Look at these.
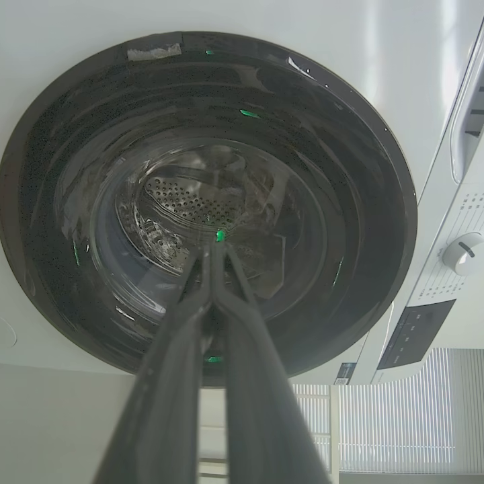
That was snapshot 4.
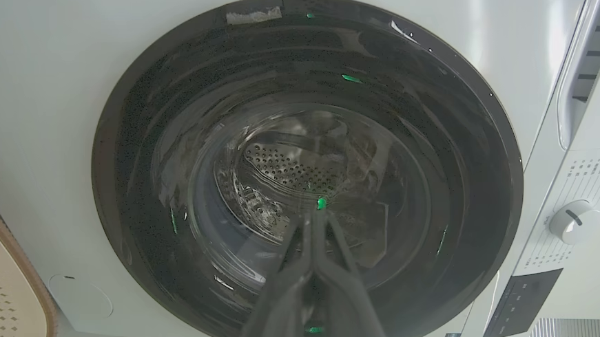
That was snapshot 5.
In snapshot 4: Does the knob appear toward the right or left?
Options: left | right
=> right
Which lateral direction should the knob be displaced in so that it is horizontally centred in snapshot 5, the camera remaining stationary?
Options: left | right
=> left
